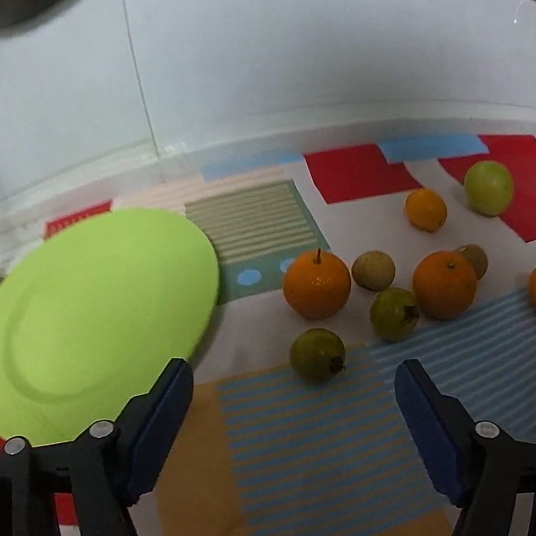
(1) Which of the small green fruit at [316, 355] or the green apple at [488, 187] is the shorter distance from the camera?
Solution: small green fruit
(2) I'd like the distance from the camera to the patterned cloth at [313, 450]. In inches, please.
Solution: 6
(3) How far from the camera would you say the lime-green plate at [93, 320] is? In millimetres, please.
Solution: 203
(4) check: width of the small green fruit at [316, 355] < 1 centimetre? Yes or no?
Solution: No.
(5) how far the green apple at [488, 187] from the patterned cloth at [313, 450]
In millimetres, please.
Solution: 249
